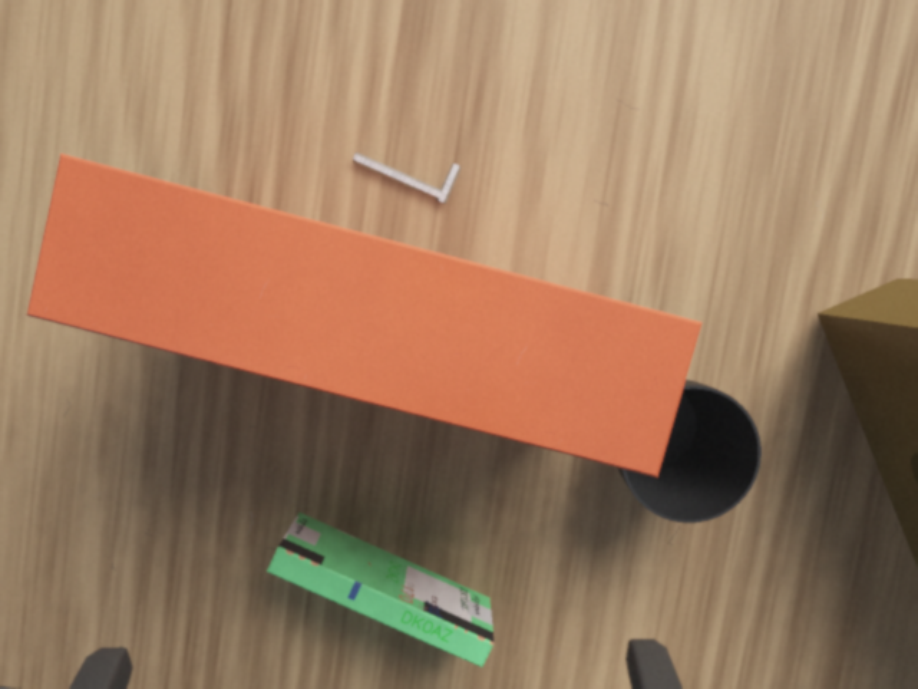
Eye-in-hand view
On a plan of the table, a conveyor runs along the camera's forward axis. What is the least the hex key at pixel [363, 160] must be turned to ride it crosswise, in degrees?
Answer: 24
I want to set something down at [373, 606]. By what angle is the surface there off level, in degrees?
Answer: 0
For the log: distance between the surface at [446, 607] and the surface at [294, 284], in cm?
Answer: 18.7
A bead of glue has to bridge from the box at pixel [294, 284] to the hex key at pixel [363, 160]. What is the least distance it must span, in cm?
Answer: 2.3
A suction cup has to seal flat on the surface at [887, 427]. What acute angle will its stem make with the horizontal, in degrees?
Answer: 0
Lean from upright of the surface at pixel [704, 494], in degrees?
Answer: 4
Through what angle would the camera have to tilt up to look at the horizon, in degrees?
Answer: 84
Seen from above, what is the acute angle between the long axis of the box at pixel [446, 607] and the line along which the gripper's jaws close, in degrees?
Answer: 26
